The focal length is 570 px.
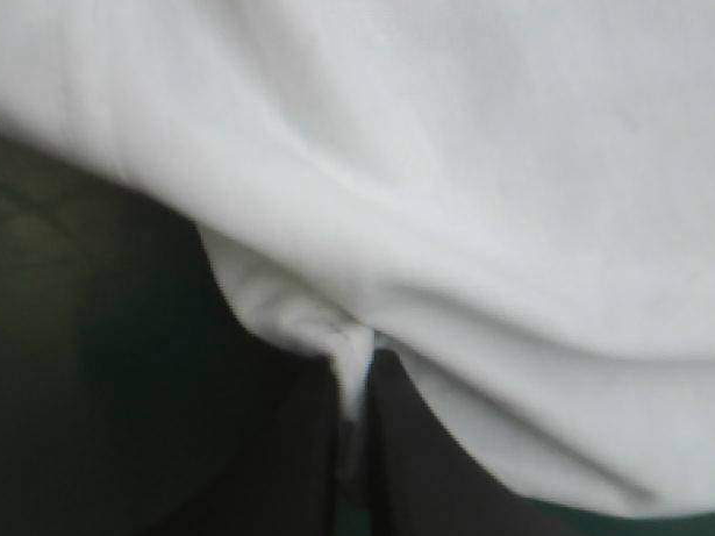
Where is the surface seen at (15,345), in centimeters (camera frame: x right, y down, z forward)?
(-7.2, 1.6, 12.3)

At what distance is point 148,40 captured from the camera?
0.339 feet

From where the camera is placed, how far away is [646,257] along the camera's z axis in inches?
5.12

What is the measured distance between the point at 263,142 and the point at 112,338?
0.180ft

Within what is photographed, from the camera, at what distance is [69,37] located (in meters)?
0.100

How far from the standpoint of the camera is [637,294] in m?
0.130

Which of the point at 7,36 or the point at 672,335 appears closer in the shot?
the point at 7,36

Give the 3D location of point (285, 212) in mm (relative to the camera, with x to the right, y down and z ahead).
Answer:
(-14, -11, 109)

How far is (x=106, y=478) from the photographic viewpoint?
13.2cm

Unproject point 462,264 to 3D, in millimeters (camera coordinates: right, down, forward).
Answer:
(22, -1, 120)

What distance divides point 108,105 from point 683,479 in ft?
0.499

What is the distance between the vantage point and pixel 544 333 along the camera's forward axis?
4.97 inches

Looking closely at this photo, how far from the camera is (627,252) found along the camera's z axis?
12.9 centimetres

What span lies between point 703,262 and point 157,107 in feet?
0.398

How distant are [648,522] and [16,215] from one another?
16.4cm

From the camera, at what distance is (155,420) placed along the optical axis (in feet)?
0.428

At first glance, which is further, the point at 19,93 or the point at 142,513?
the point at 142,513

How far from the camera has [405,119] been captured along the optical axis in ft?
0.379

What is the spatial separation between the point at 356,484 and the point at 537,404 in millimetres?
47
